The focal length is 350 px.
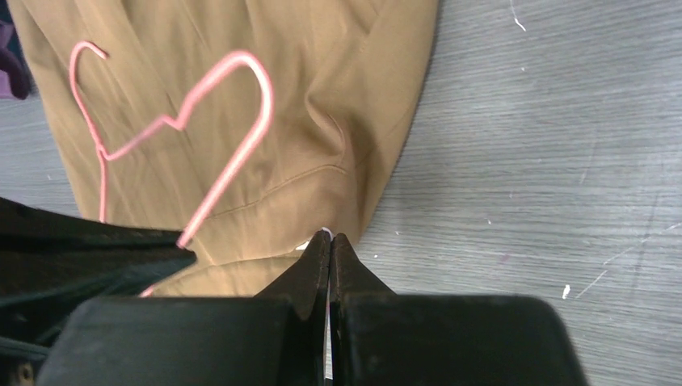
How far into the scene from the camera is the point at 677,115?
0.523 ft

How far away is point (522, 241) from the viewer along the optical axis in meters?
0.196

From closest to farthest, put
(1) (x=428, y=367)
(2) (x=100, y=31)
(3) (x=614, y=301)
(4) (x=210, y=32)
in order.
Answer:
(1) (x=428, y=367) → (3) (x=614, y=301) → (4) (x=210, y=32) → (2) (x=100, y=31)

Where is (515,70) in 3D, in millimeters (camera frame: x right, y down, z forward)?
(91, -64, 184)

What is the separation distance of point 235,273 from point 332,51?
0.591 ft

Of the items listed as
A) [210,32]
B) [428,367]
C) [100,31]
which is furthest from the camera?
[100,31]

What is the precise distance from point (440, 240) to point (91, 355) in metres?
0.205

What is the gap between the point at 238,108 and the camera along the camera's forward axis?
251mm

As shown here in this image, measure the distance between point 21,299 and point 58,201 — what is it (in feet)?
1.149

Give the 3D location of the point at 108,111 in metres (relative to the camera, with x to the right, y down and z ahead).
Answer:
(-0.211, -0.074, 0.312)

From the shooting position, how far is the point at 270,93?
237 mm

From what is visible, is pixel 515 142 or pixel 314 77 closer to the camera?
pixel 515 142

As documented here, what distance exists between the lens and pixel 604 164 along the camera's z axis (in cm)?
17.4

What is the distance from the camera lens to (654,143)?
6.48 inches

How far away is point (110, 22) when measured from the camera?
281 millimetres

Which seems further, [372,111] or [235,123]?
[235,123]

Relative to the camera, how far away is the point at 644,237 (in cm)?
17.2

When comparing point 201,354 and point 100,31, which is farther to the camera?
point 100,31

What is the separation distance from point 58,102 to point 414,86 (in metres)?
0.347

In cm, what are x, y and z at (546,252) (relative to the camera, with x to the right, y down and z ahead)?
(11.3, 3.3, 19.2)

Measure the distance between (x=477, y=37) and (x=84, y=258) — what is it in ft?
0.749

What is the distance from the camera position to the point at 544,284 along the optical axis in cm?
19.5

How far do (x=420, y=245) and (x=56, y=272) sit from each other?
0.191 meters
